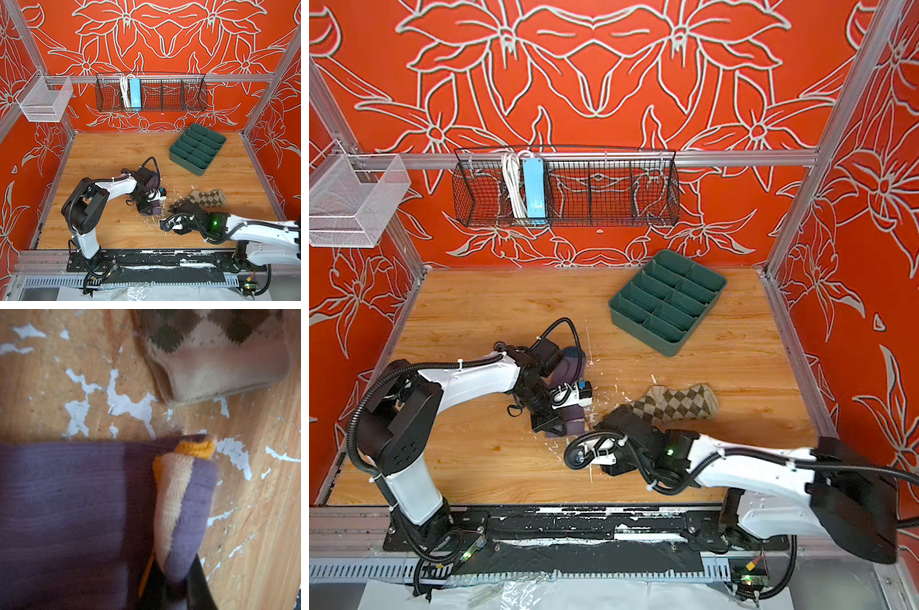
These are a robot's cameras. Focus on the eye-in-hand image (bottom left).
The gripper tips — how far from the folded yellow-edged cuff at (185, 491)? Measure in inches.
I'd put it at 1.9 in.
